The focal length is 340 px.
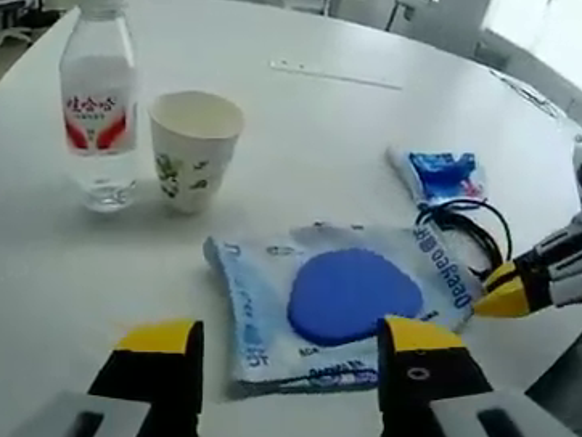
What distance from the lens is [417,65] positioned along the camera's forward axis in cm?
88.1

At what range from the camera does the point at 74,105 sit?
0.172 meters

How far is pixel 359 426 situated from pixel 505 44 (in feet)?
10.340

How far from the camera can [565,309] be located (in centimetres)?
29.7

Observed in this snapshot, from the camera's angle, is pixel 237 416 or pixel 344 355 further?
pixel 344 355

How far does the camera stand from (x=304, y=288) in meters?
0.238

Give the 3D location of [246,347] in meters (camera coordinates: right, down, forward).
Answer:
(-0.026, 0.078, 0.193)

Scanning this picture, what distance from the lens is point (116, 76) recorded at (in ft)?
0.570

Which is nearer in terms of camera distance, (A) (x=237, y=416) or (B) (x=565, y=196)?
(A) (x=237, y=416)

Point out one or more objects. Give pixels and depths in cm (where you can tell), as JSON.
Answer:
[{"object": "black coiled cable", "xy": [468, 228]}, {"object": "water bottle", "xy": [98, 97]}, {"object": "paper cup", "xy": [187, 147], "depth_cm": 22.0}, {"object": "thin pale strip", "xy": [336, 79], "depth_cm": 58.4}, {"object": "blue tissue pack", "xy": [442, 177], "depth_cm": 39.0}]

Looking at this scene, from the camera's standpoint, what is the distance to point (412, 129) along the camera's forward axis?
20.19 inches

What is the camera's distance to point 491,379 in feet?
0.726

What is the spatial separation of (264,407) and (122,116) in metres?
0.202

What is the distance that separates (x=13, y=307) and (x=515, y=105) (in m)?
1.343

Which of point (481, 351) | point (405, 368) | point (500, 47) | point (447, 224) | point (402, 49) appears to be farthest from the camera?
point (500, 47)

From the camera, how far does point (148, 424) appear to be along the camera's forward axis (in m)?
0.057

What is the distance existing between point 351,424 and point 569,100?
9.303 ft

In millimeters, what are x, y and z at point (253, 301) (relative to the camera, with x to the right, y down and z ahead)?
(-24, 54, 215)
